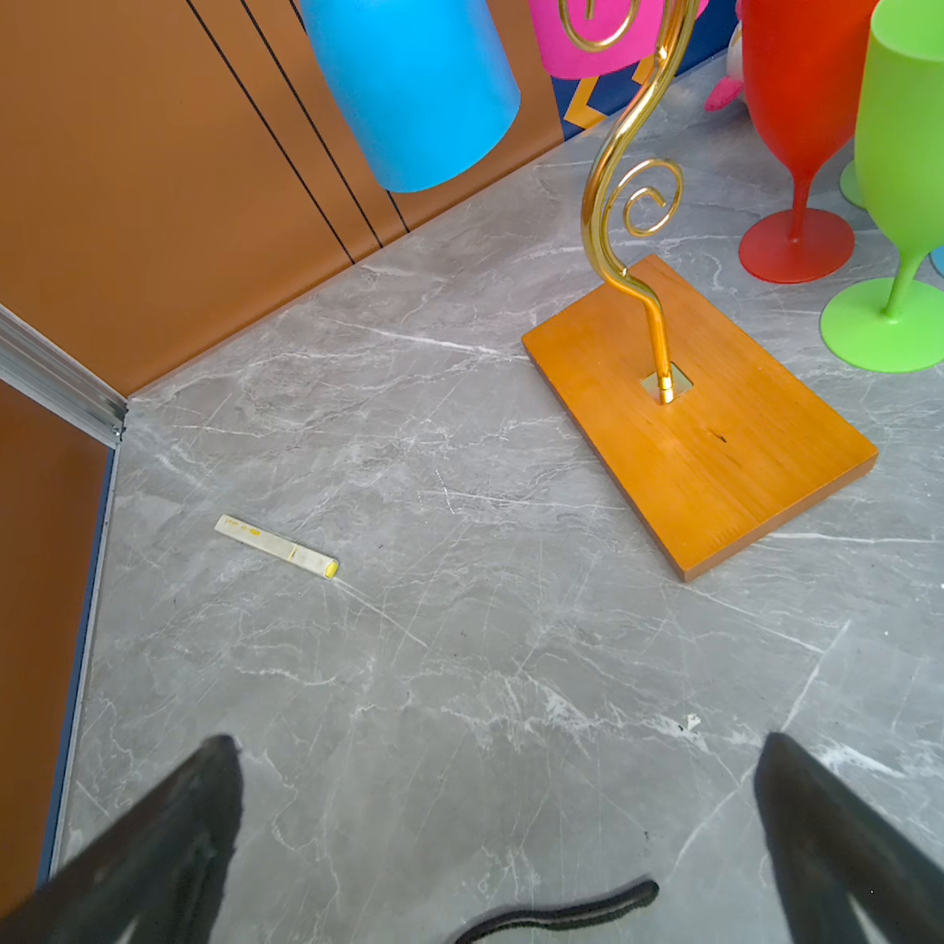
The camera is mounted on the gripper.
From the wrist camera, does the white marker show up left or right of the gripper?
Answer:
left
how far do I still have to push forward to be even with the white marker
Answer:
28.1 centimeters
